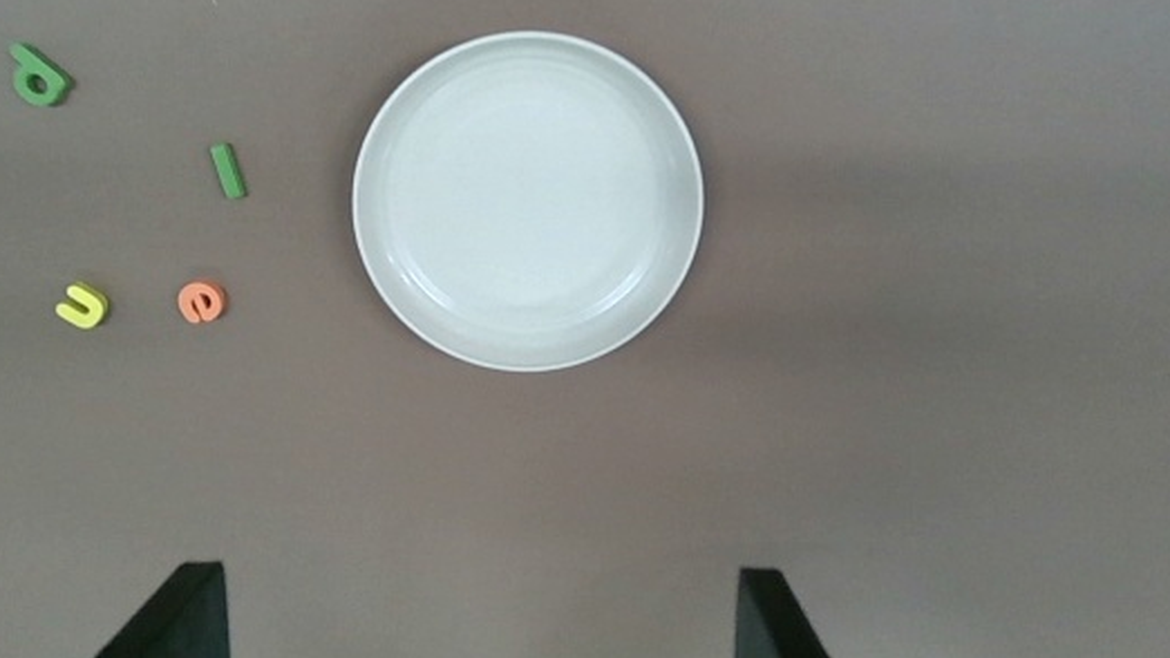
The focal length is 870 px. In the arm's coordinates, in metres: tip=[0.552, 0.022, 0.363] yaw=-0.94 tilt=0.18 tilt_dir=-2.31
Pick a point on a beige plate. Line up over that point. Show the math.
Beige plate: pixel (529, 200)
Going straight down, the gripper lands at: (498, 194)
Error right in the image ≈ 0.017 m
Error up in the image ≈ -0.004 m
Image right, in the arm's axes = (cos(yaw), sin(yaw)) = (cos(-0.94), sin(-0.94)) = (0.590, -0.808)
Image up, in the arm's axes = (-sin(yaw), cos(yaw)) = (0.808, 0.590)
Move = error right * image right + error up * image up = 0.017 * (0.590, -0.808) + (-0.004) * (0.808, 0.590) = (0.007, -0.016) m
Goal = tip + move = (0.552, 0.022) + (0.007, -0.016) = (0.559, 0.006) m
Distance to move = sqrt(0.007^2 + (-0.016)^2) = 0.017 m
Lined up before the move (within 0.02 m)? 0.017 < 0.02, so yes
